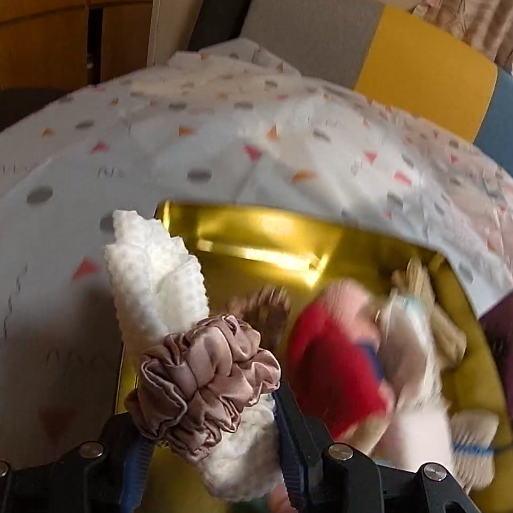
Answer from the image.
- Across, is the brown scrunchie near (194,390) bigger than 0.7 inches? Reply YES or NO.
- YES
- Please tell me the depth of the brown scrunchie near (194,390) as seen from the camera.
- 3.5 inches
